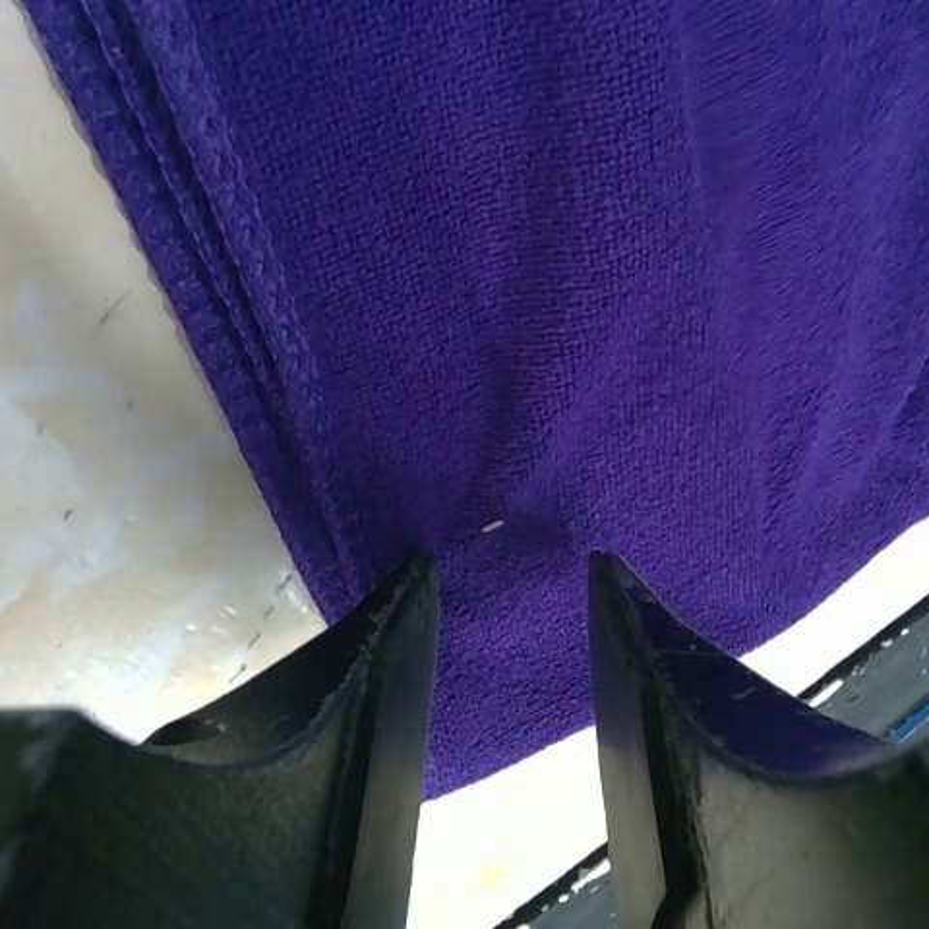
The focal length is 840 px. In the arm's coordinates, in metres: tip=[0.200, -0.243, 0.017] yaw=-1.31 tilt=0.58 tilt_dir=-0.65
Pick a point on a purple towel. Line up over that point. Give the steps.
Purple towel: pixel (554, 237)
Spot straight below the gripper: (499, 560)
Gap right in the picture ~ 0.009 m
Gap up in the picture ~ 0.058 m
Picture right, in the arm's axes = (cos(yaw), sin(yaw)) = (cos(-1.31), sin(-1.31)) = (0.258, -0.966)
Picture up, in the arm's axes = (-sin(yaw), cos(yaw)) = (0.966, 0.258)
Move = gap right * picture right + gap up * picture up = 0.009 * (0.258, -0.966) + 0.058 * (0.966, 0.258) = (0.058, 0.006) m
Target = tip + move = (0.200, -0.243) + (0.058, 0.006) = (0.258, -0.237) m
Distance to move = sqrt(0.058**2 + 0.006**2) = 0.058 m
Lined up before the move (within 0.02 m)? 0.058 >= 0.02, so no
